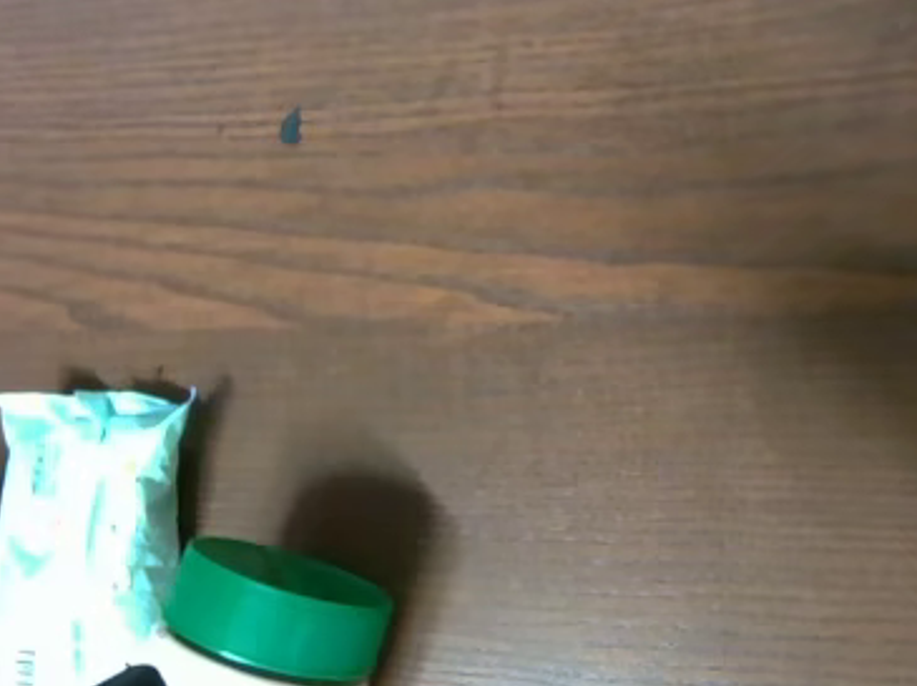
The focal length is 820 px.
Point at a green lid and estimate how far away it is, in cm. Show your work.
Location: (267, 606)
Edges: (177, 579), (379, 646)
Span in pixels = sqrt((379 - 177)^2 + (646 - 579)^2) = 213 px
Actual span: about 6.1 cm
Depth = focal length * actual span / span in pixels = 820 * 6.1 / 213 = 23.5 cm
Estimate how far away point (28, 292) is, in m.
0.34
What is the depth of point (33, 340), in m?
0.34
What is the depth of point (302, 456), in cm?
30.1
